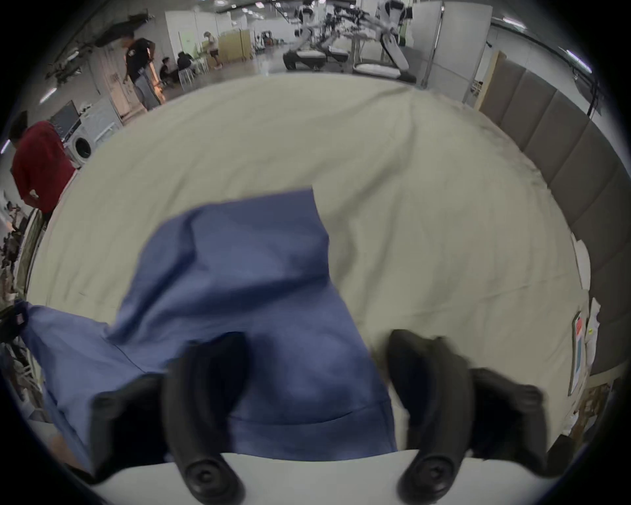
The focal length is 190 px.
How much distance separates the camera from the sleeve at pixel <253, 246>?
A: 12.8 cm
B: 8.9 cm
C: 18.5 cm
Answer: A: 12.8 cm
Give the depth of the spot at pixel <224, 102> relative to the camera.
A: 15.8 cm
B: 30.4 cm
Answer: B: 30.4 cm
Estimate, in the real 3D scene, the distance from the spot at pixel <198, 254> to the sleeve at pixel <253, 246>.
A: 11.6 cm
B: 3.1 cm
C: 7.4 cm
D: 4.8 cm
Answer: D: 4.8 cm
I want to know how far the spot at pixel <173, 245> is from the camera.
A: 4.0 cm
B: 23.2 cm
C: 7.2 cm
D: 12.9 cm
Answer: D: 12.9 cm
